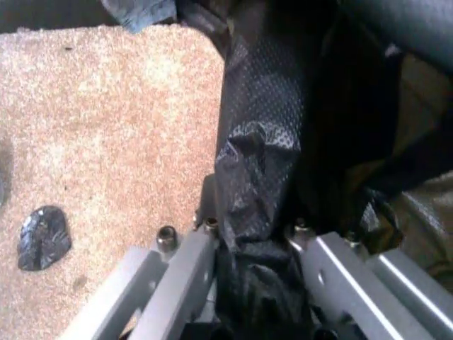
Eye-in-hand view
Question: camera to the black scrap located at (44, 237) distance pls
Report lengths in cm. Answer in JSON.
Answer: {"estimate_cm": 29.2}

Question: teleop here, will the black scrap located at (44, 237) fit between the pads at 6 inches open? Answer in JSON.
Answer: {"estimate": true}

